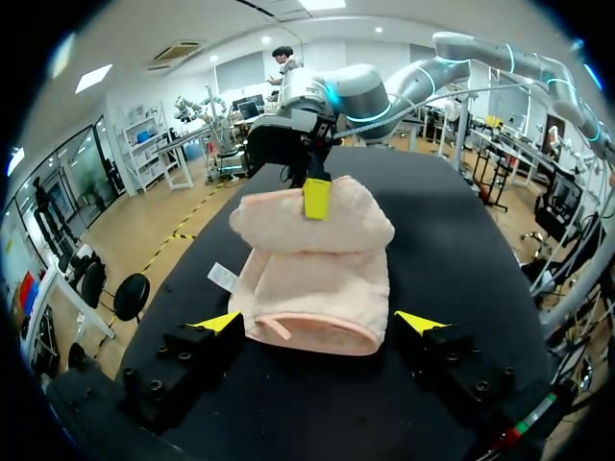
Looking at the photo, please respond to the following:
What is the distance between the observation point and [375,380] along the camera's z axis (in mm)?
174

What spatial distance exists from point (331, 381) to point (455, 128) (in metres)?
3.41

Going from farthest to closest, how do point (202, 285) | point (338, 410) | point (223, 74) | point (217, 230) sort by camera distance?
point (223, 74) > point (217, 230) > point (202, 285) > point (338, 410)

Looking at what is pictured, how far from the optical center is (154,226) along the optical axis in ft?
5.78

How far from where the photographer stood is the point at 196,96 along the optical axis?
2.93 m

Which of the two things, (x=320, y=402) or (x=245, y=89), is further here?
(x=245, y=89)

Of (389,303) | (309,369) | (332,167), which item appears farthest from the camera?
(332,167)

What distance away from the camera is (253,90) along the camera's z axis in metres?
3.47

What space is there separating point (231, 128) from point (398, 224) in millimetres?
2655

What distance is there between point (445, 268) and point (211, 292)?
367 millimetres

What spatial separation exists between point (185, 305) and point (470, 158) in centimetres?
409.8

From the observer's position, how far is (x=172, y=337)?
0.199ft

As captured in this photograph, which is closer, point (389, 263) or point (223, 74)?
point (389, 263)

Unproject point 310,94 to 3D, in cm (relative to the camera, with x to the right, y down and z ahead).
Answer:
(-0.6, -20.5, 24.0)

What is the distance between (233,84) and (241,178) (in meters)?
3.04

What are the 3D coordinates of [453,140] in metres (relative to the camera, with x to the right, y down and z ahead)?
(2.125, -1.497, 2.351)

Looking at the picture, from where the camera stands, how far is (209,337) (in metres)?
0.07

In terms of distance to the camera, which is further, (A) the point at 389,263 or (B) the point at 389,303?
(A) the point at 389,263

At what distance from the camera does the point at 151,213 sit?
1979mm

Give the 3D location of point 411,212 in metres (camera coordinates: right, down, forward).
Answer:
(0.202, -0.052, 0.391)

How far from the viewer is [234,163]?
218.1cm

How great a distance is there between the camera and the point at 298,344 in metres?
0.20

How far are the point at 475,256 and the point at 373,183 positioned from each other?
303mm
